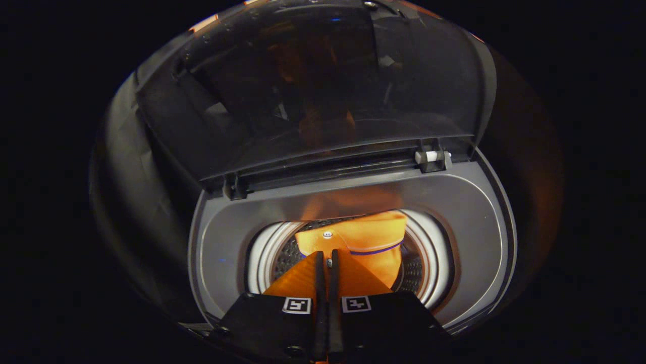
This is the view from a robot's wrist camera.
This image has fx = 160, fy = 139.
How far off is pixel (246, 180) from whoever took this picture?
Estimated at 19.1 centimeters.
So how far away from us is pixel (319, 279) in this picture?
About 9.0 centimeters from the camera.
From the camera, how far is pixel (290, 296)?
About 6.9 centimeters from the camera.
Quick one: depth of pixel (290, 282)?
About 8.4 centimeters.
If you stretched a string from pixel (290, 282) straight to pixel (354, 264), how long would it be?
That's roughly 5.1 centimeters.
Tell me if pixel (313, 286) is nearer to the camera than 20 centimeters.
yep
